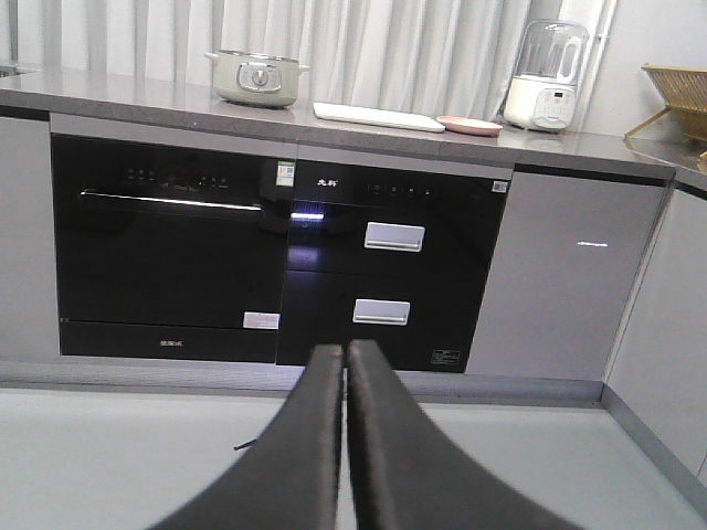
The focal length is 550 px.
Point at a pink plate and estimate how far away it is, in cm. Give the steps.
Position in the image: (470, 124)
Endpoints: (438, 122), (499, 131)
Apparent span = √((499 − 438)² + (131 − 122)²) = 62 px
True span ≈ 17.8 cm
Depth = focal length × true span ÷ apparent span = 550 × 17.8 ÷ 62 = 157.9 cm
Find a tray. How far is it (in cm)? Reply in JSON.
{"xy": [378, 116], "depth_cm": 164.3}
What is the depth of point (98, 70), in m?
1.857
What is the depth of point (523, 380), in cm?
174.7
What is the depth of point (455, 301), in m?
1.606
